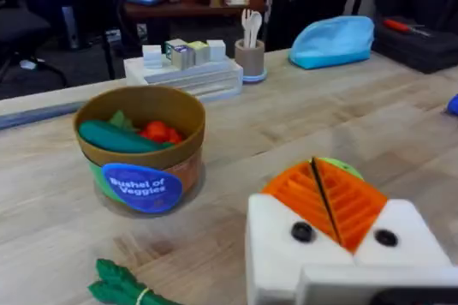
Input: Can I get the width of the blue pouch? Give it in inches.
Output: About 4 inches.
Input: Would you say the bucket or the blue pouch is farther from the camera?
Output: The blue pouch, by depth.
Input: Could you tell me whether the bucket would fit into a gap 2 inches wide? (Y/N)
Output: N
